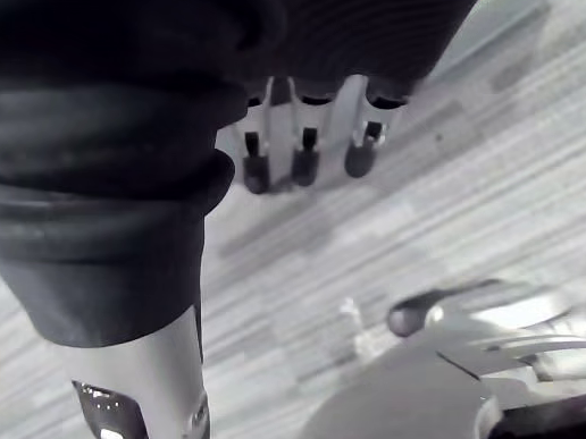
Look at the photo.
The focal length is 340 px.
Operator: Could you estimate how far point (2, 272) is from the camera?
Robot: Point (2, 272) sits about 5.8cm away.
Operator: Is point (540, 393) at less than 40cm from the camera? Write 1 for yes and 0 for no.
Robot: 1
Operator: what depth is point (85, 320) at
Robot: 6.1cm or so.
